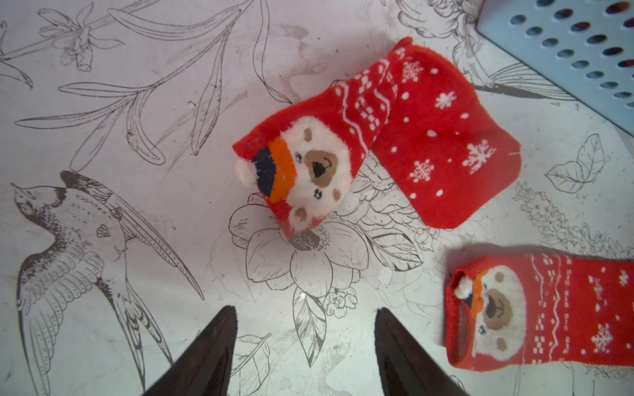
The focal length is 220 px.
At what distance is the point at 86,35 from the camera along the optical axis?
0.132 meters

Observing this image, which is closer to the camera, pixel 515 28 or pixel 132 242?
pixel 132 242

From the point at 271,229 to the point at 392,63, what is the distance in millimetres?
121

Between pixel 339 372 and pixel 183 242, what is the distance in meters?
0.135

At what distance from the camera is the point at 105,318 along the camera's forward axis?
0.133m

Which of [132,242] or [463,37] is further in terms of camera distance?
[463,37]

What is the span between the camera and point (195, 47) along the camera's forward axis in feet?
0.466

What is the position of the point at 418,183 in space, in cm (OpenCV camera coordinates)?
(8.0, -0.7, 15.7)

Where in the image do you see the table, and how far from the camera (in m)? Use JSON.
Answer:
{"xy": [85, 137], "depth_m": 0.132}

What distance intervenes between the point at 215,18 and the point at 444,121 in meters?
0.170

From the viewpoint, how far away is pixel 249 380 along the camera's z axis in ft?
0.479

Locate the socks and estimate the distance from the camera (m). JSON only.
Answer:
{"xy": [442, 144], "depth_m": 0.155}

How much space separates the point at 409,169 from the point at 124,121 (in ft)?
0.610

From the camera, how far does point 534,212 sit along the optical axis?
0.184 metres

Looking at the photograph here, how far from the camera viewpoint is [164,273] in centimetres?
13.9

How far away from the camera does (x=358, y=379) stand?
0.158 m

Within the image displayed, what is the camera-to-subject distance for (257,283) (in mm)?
147

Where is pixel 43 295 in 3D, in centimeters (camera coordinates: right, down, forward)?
(-15.3, 5.6, 12.9)

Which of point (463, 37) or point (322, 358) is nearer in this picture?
point (322, 358)
